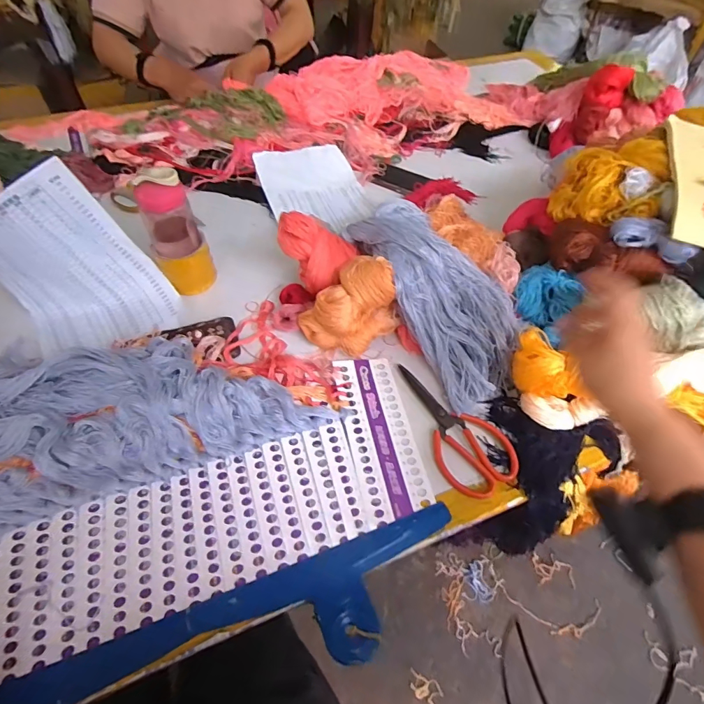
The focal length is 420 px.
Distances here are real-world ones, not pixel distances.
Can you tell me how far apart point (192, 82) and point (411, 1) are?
4.643 ft

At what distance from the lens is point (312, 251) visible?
601 millimetres

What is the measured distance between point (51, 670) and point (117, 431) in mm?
232

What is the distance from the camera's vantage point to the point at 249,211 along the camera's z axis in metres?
0.79

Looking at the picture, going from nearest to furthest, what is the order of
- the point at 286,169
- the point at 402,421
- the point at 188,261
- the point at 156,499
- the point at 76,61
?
the point at 156,499 → the point at 402,421 → the point at 188,261 → the point at 286,169 → the point at 76,61

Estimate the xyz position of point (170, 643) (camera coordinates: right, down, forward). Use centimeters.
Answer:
(-17.6, 28.2, 40.2)

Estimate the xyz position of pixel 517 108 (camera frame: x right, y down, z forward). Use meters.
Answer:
(0.403, -0.594, 1.015)

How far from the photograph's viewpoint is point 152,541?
0.46 metres

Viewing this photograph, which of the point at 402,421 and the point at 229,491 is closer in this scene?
the point at 229,491

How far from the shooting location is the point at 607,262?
56.4cm

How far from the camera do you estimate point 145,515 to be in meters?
0.47

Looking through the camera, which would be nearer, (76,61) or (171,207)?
(171,207)

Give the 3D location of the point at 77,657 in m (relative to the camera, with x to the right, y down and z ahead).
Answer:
(-0.264, 0.293, 0.399)

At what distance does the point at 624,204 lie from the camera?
1.871ft

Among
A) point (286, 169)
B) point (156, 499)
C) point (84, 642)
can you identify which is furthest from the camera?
point (286, 169)

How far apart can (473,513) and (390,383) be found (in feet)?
0.65

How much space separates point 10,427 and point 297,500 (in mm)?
342

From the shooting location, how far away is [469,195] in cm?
85.1

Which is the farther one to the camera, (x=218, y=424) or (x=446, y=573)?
(x=446, y=573)

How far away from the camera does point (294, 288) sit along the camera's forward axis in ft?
2.15

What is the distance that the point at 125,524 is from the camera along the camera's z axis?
18.51 inches

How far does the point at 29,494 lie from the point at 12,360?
201mm

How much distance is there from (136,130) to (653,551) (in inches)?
40.93
